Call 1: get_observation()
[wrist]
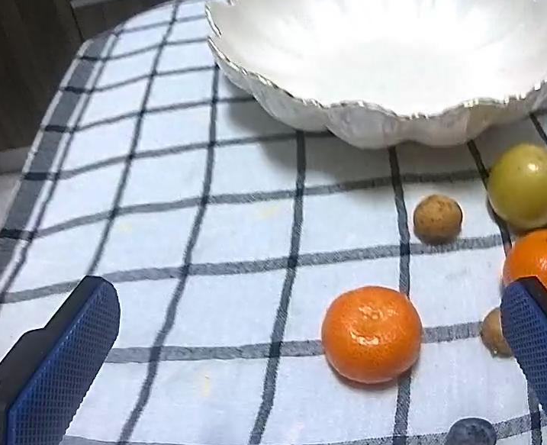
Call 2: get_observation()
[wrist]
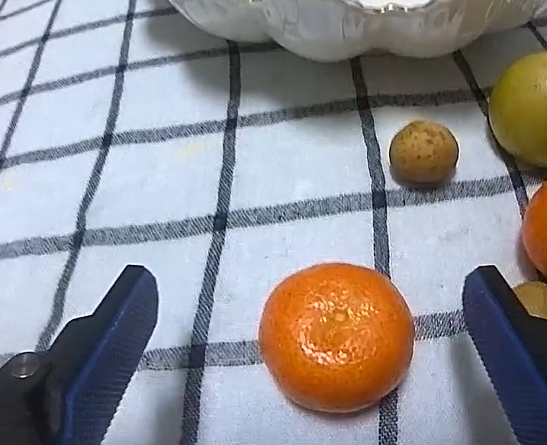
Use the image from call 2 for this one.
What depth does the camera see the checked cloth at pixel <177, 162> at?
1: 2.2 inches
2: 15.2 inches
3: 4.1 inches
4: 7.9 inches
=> 4
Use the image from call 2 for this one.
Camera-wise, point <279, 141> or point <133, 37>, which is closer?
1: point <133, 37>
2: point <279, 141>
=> 2
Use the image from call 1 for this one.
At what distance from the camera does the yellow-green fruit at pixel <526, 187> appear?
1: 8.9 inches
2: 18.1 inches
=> 1
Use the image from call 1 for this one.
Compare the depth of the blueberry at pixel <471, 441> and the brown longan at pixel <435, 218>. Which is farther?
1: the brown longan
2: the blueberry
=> 1
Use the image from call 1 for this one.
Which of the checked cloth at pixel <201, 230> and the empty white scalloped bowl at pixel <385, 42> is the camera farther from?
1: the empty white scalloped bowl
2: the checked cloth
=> 1
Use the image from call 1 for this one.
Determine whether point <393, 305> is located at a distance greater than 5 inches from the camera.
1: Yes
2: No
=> 1
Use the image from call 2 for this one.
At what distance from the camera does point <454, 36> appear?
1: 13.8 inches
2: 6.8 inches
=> 2
